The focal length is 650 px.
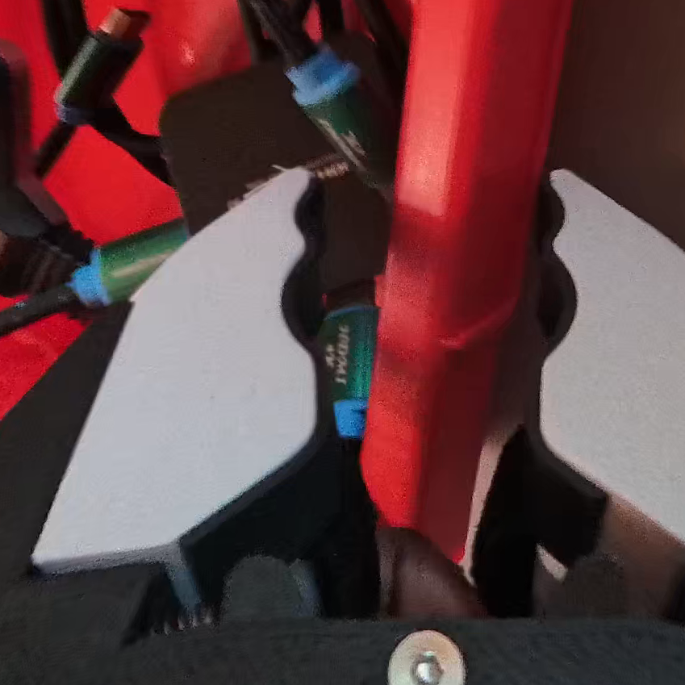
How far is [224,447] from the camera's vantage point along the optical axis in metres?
0.077

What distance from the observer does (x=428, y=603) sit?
9.8 cm

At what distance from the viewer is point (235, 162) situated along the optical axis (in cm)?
15.9

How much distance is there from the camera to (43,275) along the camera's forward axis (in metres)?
0.193
